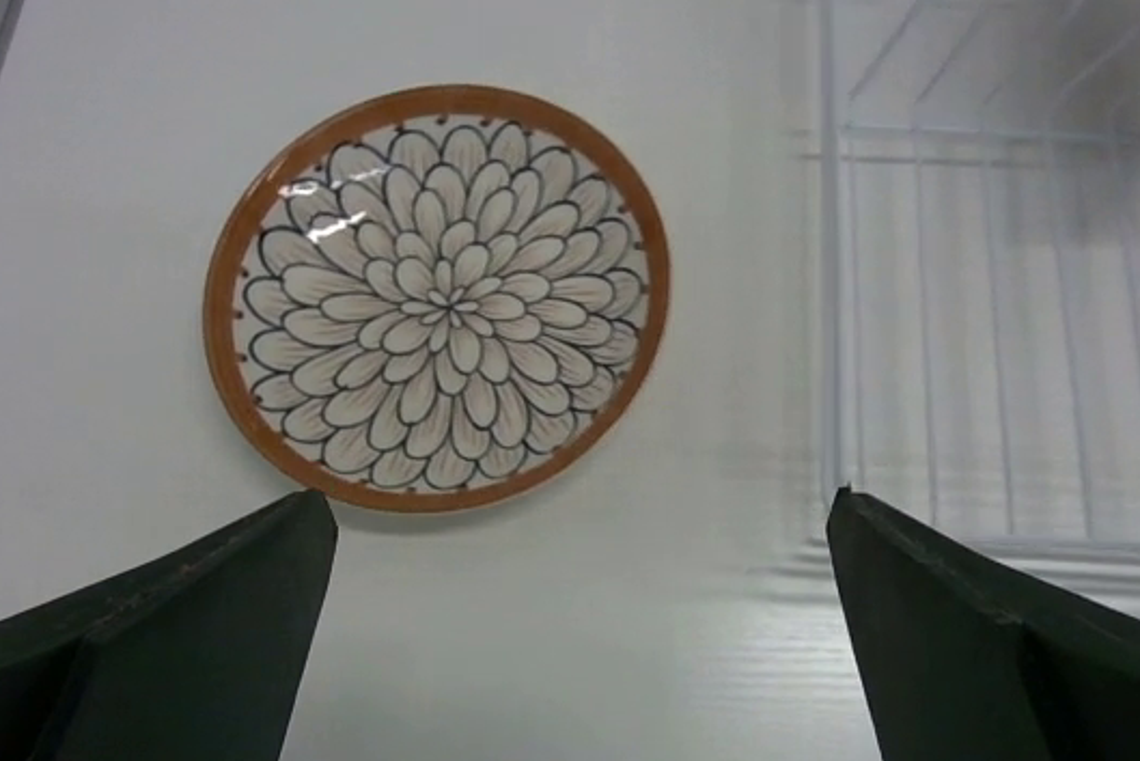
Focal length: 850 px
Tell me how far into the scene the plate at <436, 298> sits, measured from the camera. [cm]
Seen from the camera, the plate at <436, 298> lies at a depth of 39.2 centimeters.
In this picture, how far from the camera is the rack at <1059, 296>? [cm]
The rack at <1059, 296> sits 39.0 centimeters from the camera.
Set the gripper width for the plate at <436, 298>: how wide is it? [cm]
The width across the plate at <436, 298> works out to 20.2 centimeters.
